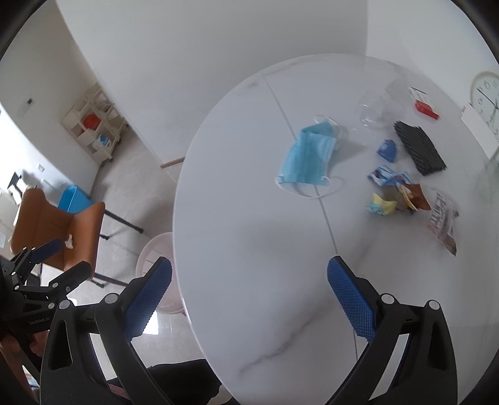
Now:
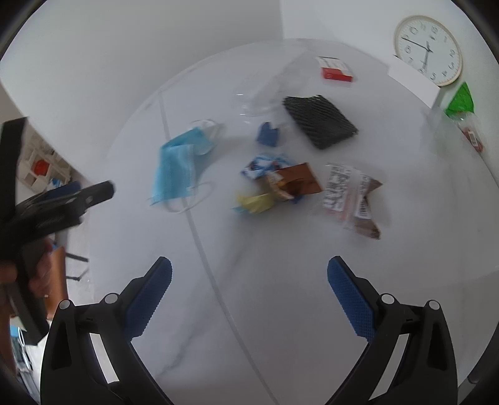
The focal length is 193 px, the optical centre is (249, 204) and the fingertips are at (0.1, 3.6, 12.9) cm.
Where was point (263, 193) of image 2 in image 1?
[391, 200]
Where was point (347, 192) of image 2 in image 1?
[445, 215]
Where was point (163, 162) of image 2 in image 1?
[303, 145]
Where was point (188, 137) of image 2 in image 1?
[322, 130]
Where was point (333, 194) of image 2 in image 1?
[437, 214]
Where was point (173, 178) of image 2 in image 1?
[310, 164]
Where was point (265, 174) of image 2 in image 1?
[396, 185]
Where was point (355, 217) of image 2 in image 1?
[447, 235]
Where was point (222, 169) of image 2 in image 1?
[351, 169]
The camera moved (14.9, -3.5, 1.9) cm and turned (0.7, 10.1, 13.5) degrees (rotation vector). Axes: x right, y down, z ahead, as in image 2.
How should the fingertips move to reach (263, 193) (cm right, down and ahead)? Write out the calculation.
Same point in image 1: (391, 200)
Lens distortion: too large to triangulate
Estimated depth ≈ 25.4 cm
Right of the camera = (x - centre x) × depth / focal length = (263 - 249) × 25.4 / 193 = 1.8 cm
Down from the camera = (y - centre y) × depth / focal length = (193 - 204) × 25.4 / 193 = -1.4 cm
Offset = (right, down, depth) - fingertips = (1.8, -1.4, 25.4) - (0.1, 3.6, 12.9) = (1.7, -5.0, 12.5) cm
Is that point where the fingertips would close? no
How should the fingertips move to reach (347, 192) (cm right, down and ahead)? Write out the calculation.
Same point in image 1: (445, 215)
Lens distortion: too large to triangulate
Estimated depth ≈ 21.4 cm
Right of the camera ≈ 12.0 cm
Down from the camera ≈ -1.5 cm
Offset = (right, down, depth) - fingertips = (12.0, -1.5, 21.4) - (0.1, 3.6, 12.9) = (11.9, -5.1, 8.5) cm
Is that point where the fingertips would close? no
